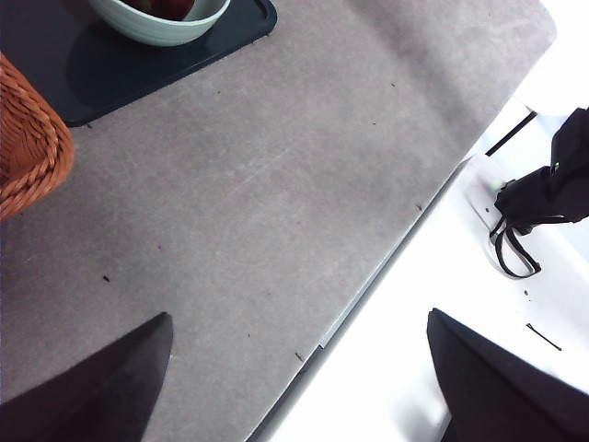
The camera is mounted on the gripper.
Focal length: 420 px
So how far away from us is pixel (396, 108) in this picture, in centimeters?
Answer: 50.2
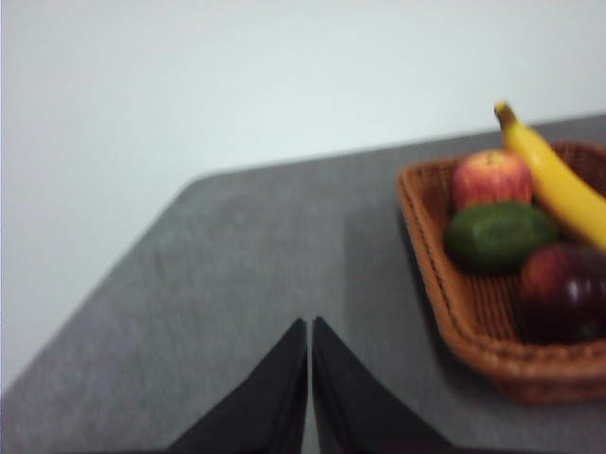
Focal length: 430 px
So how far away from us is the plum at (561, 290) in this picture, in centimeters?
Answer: 24.3
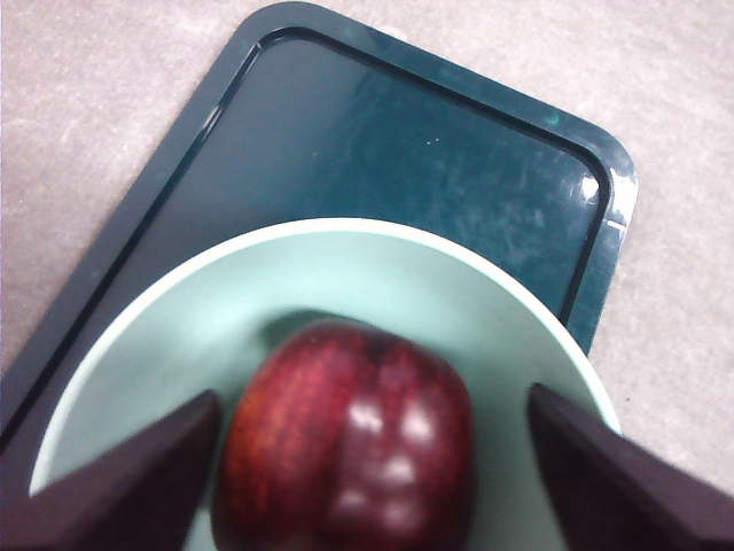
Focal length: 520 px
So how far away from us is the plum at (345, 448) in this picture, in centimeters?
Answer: 10.5
